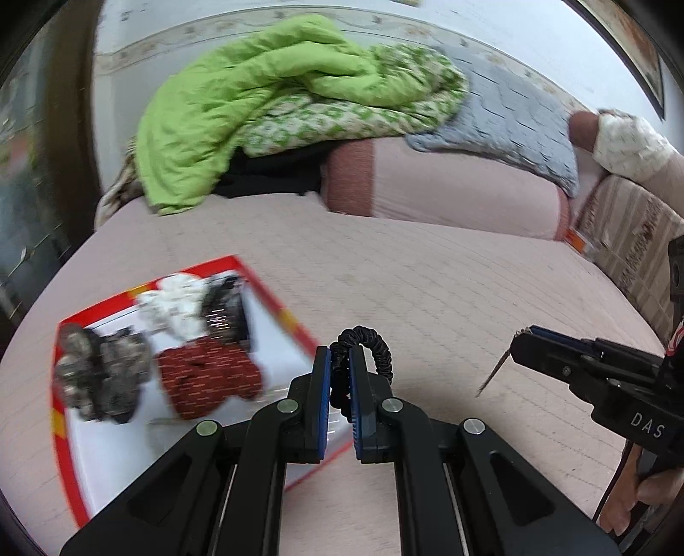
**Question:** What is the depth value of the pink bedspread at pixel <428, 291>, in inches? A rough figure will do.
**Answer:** 14 inches

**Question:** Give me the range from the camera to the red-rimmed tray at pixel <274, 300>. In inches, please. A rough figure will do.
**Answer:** 10 inches

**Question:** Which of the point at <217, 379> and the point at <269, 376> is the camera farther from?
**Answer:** the point at <269, 376>

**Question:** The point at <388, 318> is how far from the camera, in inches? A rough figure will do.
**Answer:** 12 inches

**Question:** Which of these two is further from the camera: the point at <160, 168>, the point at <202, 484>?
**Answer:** the point at <160, 168>

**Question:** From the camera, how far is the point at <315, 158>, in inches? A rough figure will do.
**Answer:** 22 inches

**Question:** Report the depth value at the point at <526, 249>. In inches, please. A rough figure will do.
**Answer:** 21 inches

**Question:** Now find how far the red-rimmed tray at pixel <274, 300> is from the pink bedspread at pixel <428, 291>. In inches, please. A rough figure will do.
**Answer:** 8 inches

